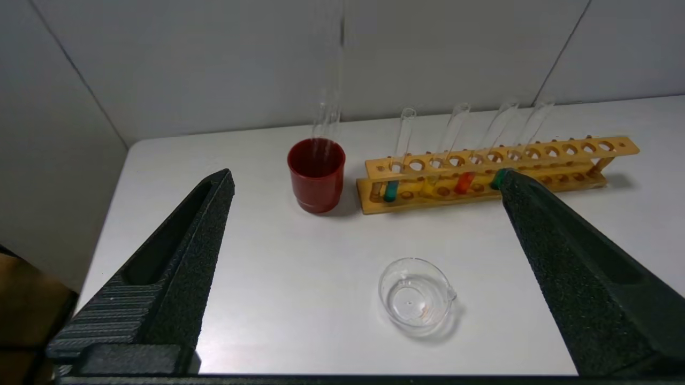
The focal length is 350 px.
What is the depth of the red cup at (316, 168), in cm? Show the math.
True span ≈ 11.0 cm
Edge pixels: (316, 138), (316, 213)
Span in the image = 213 - 138 = 75 px
Distance = focal length * true span / span in the image = 350 * 11.0 / 75 = 51.3 cm
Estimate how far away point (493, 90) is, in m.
0.662
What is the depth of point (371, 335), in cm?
41.9
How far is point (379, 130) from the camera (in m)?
0.631
